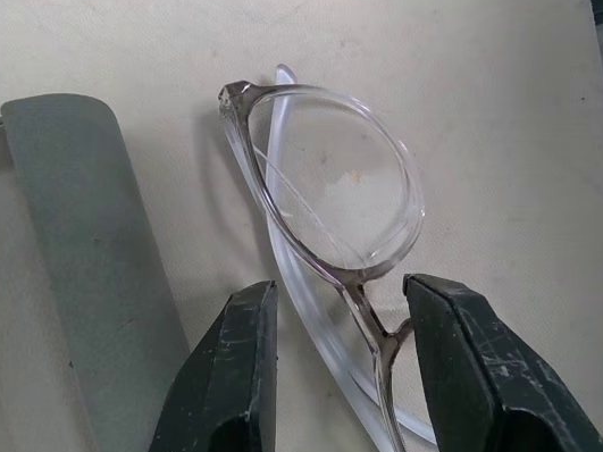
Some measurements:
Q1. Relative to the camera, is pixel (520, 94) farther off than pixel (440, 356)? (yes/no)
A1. yes

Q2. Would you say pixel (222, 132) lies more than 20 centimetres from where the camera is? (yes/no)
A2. no

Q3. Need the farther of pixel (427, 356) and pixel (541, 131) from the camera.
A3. pixel (541, 131)

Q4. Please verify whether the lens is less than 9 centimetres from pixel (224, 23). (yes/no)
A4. no

